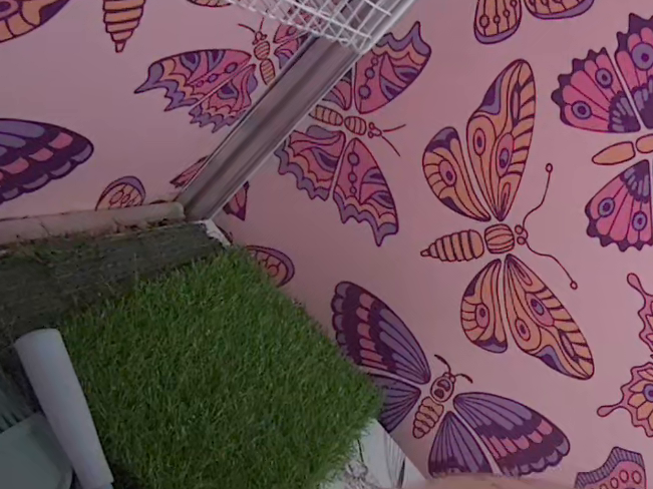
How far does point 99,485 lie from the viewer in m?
0.482

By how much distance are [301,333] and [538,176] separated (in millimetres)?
299

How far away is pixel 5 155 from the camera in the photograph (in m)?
0.600

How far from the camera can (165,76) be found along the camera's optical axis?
66.3 cm

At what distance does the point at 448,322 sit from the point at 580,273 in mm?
164

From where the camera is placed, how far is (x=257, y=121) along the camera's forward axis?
82.3 centimetres

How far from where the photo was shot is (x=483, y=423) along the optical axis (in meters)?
0.780

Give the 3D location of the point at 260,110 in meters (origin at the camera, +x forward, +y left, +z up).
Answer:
(0.819, 0.059, 0.130)

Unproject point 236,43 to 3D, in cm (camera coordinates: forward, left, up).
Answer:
(69.9, 6.8, 16.4)

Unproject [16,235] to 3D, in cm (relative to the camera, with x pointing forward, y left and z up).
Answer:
(65.0, 23.3, -0.2)

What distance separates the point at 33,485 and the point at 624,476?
0.579 metres

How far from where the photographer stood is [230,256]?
2.514 feet

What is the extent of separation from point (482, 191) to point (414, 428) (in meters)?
0.282

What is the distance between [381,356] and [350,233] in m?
0.140

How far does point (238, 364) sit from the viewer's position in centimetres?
65.3

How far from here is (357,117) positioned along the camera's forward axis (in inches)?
31.55

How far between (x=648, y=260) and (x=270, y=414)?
1.361 ft

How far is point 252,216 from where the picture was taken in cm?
87.2
